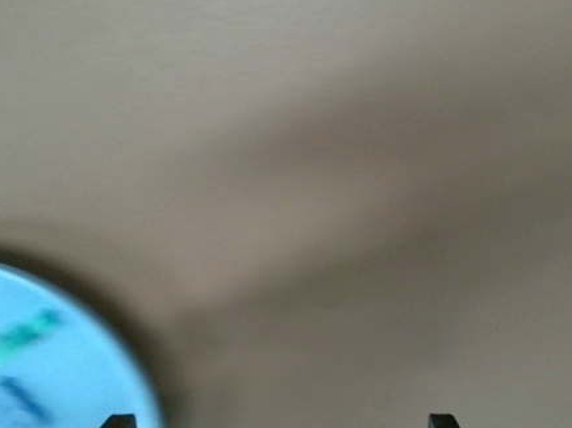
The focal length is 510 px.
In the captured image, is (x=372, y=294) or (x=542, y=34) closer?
(x=542, y=34)

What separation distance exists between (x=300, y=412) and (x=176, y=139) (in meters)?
0.161

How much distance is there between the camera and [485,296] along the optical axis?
9.82 inches

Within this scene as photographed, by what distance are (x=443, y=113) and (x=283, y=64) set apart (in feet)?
0.242

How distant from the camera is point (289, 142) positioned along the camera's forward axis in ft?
0.766

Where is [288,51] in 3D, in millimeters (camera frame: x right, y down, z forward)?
(1, -70, 222)

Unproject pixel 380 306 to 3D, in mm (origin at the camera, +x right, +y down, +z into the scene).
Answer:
(48, 47, 255)

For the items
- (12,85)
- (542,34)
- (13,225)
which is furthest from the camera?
(13,225)

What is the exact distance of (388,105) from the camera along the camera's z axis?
0.739ft

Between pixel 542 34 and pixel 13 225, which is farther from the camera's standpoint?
pixel 13 225

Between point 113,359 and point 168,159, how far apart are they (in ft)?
0.340

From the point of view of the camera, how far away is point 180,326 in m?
0.265

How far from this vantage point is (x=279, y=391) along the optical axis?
0.274m

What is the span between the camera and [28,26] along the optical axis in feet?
0.743

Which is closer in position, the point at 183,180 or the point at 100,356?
the point at 183,180

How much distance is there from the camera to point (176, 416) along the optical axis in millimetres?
283

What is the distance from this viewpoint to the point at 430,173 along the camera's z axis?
0.233m

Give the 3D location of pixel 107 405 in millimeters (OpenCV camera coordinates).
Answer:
(-95, 103, 273)

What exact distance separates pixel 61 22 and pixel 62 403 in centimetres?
19.3

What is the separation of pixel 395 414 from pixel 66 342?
17.9 cm

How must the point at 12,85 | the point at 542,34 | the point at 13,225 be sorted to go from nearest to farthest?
the point at 542,34, the point at 12,85, the point at 13,225

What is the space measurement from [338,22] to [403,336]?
0.156 meters

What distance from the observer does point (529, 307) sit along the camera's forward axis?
25.0 cm
